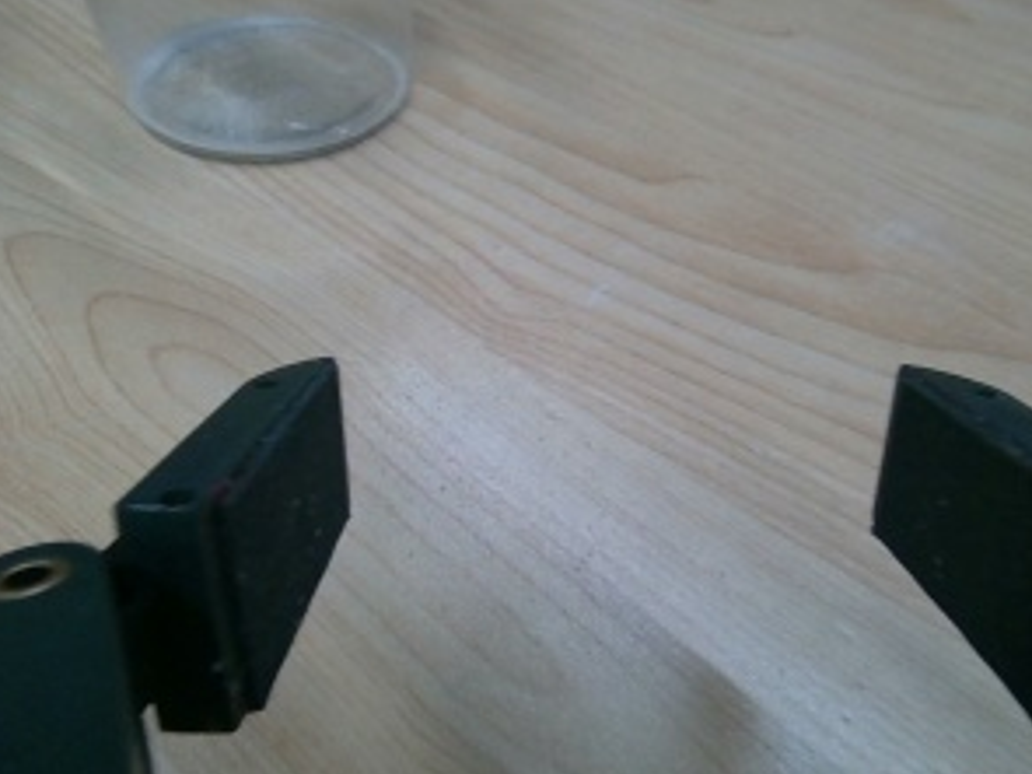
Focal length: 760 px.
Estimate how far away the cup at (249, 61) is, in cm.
17.6
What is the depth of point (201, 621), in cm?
6.4
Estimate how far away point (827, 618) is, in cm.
13.0
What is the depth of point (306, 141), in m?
0.191
